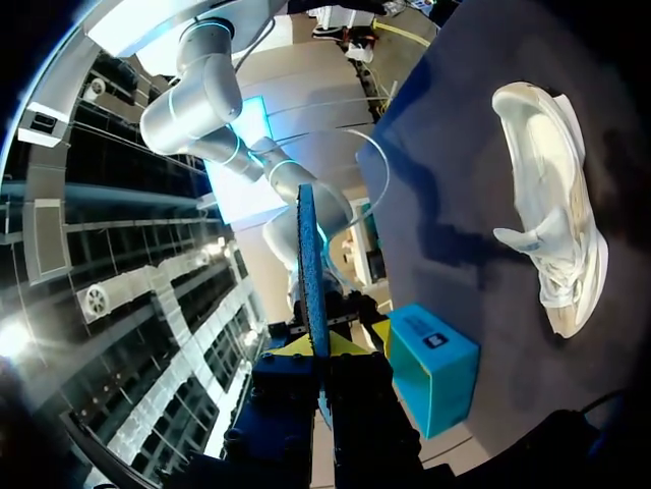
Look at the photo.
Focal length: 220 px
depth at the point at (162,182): 14 ft.
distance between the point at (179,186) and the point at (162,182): 2 ft.
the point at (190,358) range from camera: 12 ft.
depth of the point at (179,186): 16 ft.
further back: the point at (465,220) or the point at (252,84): The point at (252,84).
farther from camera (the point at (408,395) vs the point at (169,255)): The point at (169,255).
